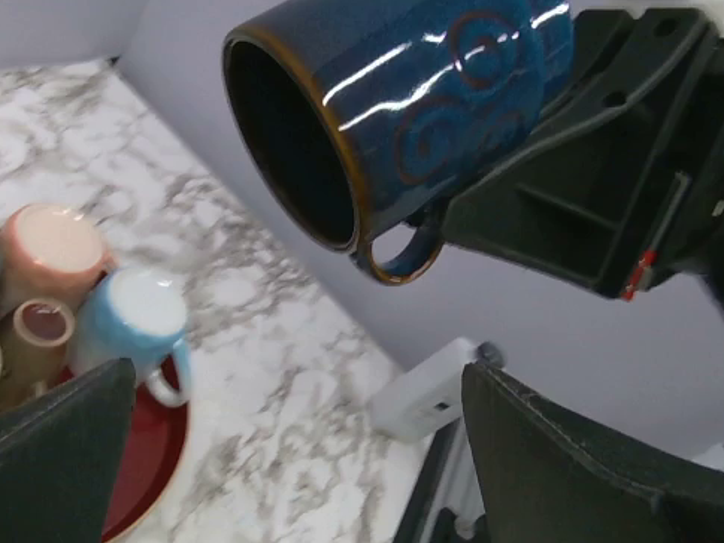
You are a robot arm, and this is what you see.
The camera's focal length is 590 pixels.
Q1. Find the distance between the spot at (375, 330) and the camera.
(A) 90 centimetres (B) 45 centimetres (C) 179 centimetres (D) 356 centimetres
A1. A

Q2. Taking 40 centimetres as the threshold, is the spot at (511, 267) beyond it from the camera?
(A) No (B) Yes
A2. B

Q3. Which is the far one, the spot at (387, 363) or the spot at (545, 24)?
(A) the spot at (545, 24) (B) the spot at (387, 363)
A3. B

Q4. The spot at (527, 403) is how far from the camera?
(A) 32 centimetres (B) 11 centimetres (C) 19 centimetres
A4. B

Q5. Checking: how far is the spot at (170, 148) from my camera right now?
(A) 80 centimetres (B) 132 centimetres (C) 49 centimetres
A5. A

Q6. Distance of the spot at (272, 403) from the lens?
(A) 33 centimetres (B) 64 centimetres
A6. B

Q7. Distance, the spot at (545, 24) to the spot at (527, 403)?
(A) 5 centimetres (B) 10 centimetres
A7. B

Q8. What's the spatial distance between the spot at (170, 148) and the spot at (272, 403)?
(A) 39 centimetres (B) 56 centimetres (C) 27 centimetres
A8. A

